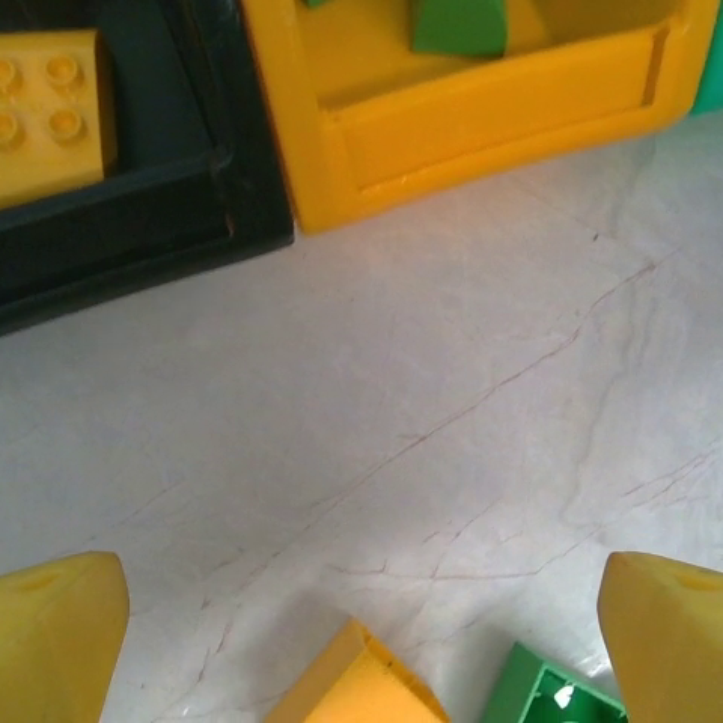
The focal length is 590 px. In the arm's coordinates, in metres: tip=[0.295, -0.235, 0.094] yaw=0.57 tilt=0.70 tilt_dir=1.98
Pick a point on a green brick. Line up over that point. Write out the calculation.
Green brick: pixel (549, 696)
Where the gripper would land: (327, 550)
Offset right in the image ~ 0.056 m
Offset up in the image ~ -0.036 m
Image right, in the arm's axes = (cos(yaw), sin(yaw)) = (cos(0.57), sin(0.57)) = (0.842, 0.540)
Image up, in the arm's axes = (-sin(yaw), cos(yaw)) = (-0.540, 0.842)
Move = offset right * image right + offset up * image up = 0.056 * (0.842, 0.540) + (-0.036) * (-0.540, 0.842) = (0.067, 0.000) m
New position = tip + move = (0.295, -0.235) + (0.067, 0.000) = (0.362, -0.235) m
Length of the move = sqrt(0.067**2 + 0.000**2) = 0.067 m
Lined up to begin with (within 0.02 m)? 0.067 >= 0.02, so no
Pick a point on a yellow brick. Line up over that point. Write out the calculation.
Yellow brick: pixel (42, 118)
Where the gripper would land: (327, 550)
Offset right in the image ~ -0.079 m
Offset up in the image ~ 0.115 m
Image right, in the arm's axes = (cos(yaw), sin(yaw)) = (cos(0.57), sin(0.57)) = (0.842, 0.540)
Image up, in the arm's axes = (-sin(yaw), cos(yaw)) = (-0.540, 0.842)
Move = offset right * image right + offset up * image up = -0.079 * (0.842, 0.540) + 0.115 * (-0.540, 0.842) = (-0.129, 0.054) m
New position = tip + move = (0.295, -0.235) + (-0.129, 0.054) = (0.166, -0.181) m
Length of the move = sqrt((-0.129)**2 + 0.054**2) = 0.140 m
Lined up to begin with (within 0.02 m)? 0.140 >= 0.02, so no
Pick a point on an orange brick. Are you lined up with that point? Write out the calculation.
Orange brick: pixel (360, 686)
Where the gripper would land: (327, 550)
Offset right in the image ~ 0.005 m
Offset up in the image ~ -0.027 m
Image right, in the arm's axes = (cos(yaw), sin(yaw)) = (cos(0.57), sin(0.57)) = (0.842, 0.540)
Image up, in the arm's axes = (-sin(yaw), cos(yaw)) = (-0.540, 0.842)
Move = offset right * image right + offset up * image up = 0.005 * (0.842, 0.540) + (-0.027) * (-0.540, 0.842) = (0.019, -0.020) m
New position = tip + move = (0.295, -0.235) + (0.019, -0.020) = (0.314, -0.255) m
Length of the move = sqrt(0.019**2 + (-0.020)**2) = 0.028 m
Lined up (within 0.02 m)? 0.028 >= 0.02, so no
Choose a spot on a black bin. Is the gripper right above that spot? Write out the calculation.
Black bin: pixel (80, 241)
Where the gripper would land: (327, 550)
Offset right in the image ~ -0.061 m
Offset up in the image ~ 0.072 m
Image right, in the arm's axes = (cos(yaw), sin(yaw)) = (cos(0.57), sin(0.57)) = (0.842, 0.540)
Image up, in the arm's axes = (-sin(yaw), cos(yaw)) = (-0.540, 0.842)
Move = offset right * image right + offset up * image up = -0.061 * (0.842, 0.540) + 0.072 * (-0.540, 0.842) = (-0.090, 0.028) m
New position = tip + move = (0.295, -0.235) + (-0.090, 0.028) = (0.205, -0.207) m
Length of the move = sqrt((-0.090)**2 + 0.028**2) = 0.094 m
Lined up (within 0.02 m)? 0.094 >= 0.02, so no
